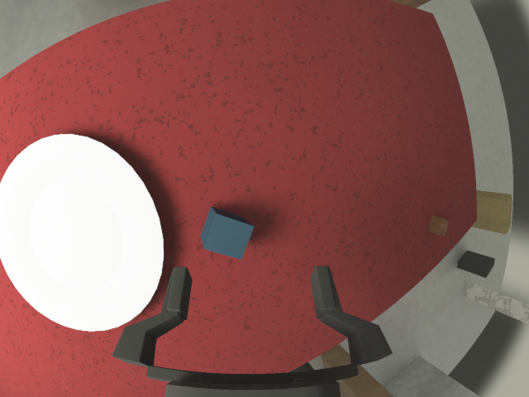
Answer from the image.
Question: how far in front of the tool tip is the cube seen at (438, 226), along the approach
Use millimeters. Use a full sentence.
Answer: For the fingertips to be even with the cube seen at (438, 226), the arm must advance 169 mm.

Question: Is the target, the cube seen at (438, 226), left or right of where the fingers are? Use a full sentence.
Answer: The cube seen at (438, 226) is positioned to the gripper's right.

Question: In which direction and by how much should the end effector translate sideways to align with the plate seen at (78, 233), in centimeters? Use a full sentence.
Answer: The lateral shift required before the jaws line up with the plate seen at (78, 233) is 19.5 cm to the left.

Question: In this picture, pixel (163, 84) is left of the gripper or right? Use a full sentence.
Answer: To line up with pixel (163, 84), the gripper must shift left.

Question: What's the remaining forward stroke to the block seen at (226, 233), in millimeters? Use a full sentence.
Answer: The fingertips would draw level with the block seen at (226, 233) after a forward move of 81 mm.

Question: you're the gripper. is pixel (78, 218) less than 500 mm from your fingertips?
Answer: yep

